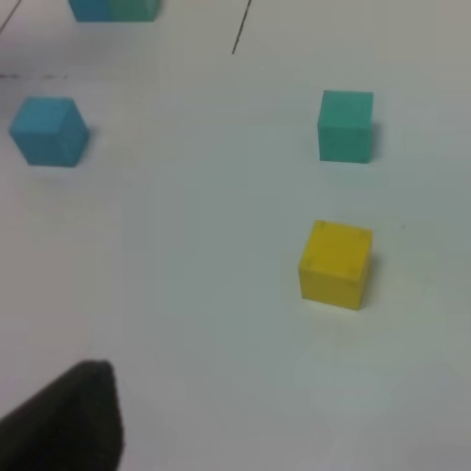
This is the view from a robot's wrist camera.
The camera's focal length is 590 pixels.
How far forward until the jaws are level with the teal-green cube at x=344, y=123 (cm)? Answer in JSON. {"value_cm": 36.1}
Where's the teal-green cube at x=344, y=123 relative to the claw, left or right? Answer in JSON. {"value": "right"}
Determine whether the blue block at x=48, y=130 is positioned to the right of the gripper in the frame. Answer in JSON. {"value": false}
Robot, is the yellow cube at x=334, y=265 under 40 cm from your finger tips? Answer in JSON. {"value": true}
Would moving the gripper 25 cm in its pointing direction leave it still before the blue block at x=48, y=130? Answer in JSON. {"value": true}
